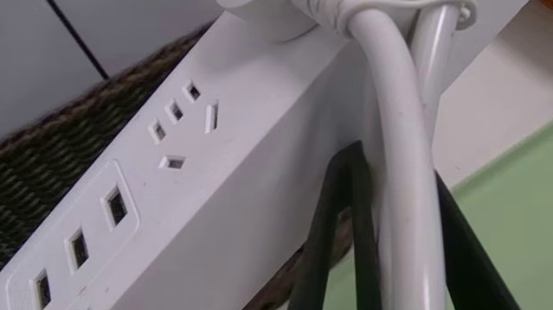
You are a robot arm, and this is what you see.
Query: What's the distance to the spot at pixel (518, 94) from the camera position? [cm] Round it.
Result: about 43 cm
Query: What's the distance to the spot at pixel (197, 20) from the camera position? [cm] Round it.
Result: about 41 cm
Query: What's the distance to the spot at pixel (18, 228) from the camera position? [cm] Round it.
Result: about 41 cm
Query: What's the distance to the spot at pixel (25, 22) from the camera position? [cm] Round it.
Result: about 36 cm
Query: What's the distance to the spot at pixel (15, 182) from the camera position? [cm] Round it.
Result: about 40 cm
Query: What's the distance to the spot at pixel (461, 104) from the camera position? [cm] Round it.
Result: about 44 cm
